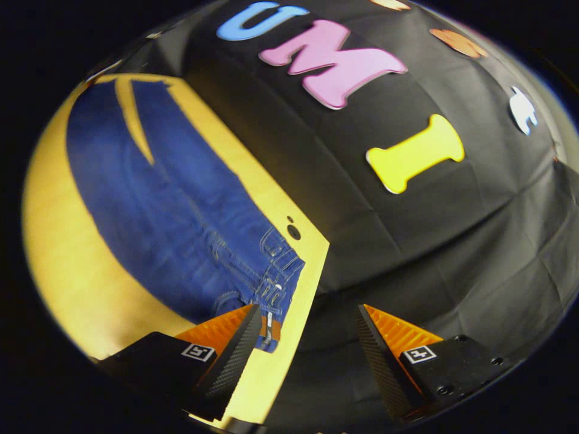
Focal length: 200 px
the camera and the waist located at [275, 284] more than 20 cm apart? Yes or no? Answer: Yes.
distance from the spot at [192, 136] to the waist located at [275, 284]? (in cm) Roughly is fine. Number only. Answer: 45
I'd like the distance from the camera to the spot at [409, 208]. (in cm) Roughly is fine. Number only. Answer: 51
